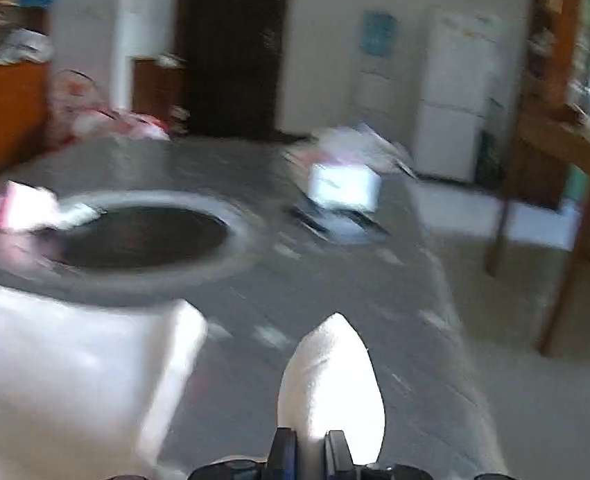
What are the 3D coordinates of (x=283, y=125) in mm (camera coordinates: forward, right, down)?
(4568, -108, -1030)

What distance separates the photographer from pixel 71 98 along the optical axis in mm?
3602

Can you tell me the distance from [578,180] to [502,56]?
1.25 m

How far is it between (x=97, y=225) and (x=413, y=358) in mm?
413

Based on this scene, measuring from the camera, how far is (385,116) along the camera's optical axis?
14.264ft

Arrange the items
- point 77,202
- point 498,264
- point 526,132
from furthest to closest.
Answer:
point 498,264
point 526,132
point 77,202

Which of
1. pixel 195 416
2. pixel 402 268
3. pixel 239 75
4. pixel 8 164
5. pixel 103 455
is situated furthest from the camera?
pixel 239 75

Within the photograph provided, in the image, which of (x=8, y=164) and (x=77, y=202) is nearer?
(x=77, y=202)

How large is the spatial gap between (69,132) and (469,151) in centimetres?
310.2

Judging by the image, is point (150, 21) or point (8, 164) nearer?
point (8, 164)

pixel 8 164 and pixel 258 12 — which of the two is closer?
pixel 8 164

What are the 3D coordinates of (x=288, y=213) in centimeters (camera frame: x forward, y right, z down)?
(68.0, -0.9, -3.4)

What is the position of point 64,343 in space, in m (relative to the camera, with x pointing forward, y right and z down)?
(0.341, -0.167, 0.070)

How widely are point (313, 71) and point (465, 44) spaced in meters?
1.34

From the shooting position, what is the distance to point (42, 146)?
365.4cm

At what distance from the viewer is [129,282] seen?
0.46m

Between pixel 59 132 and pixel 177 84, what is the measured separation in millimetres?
1239

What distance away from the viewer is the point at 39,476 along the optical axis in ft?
0.74

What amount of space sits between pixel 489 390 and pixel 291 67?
11.774 ft

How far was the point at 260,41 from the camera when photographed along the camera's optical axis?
438.5cm

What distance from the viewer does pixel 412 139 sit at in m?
4.12

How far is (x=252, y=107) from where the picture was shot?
180.31 inches

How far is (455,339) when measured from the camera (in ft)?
1.36
